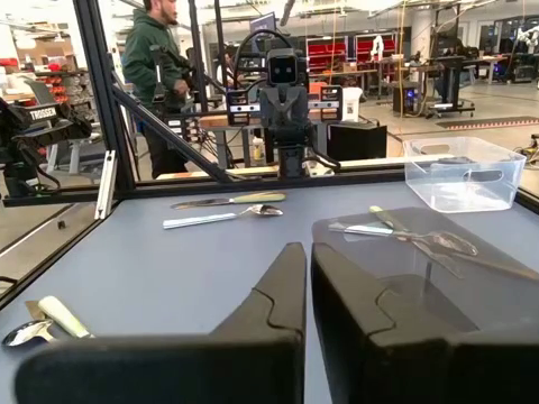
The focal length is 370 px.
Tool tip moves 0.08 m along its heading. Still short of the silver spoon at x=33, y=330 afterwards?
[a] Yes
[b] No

[a] Yes

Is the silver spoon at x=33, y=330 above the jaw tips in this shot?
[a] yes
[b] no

[b] no

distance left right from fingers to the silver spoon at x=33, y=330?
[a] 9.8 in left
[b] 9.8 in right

[a] 9.8 in left

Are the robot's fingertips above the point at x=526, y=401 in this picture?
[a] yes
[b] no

[a] yes

